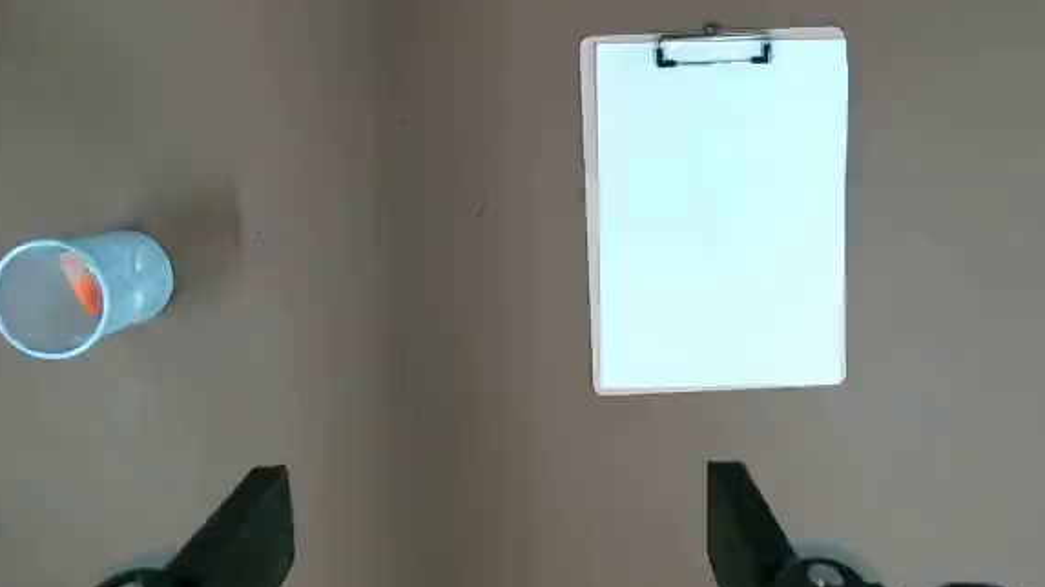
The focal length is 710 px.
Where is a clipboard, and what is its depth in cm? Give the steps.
Pixel: (719, 214)
Edge pixels: (712, 35), (725, 388)
Span in pixels = sqrt((725 - 712)^2 + (388 - 35)^2) = 353 px
True span: about 30.5 cm
Distance from the camera = focal length * true span / span in pixels = 710 * 30.5 / 353 = 61.3 cm
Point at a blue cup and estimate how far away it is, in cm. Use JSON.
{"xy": [77, 296], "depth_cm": 57.7}
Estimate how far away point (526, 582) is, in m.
0.637
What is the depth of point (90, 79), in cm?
59.6
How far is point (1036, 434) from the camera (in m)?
0.622
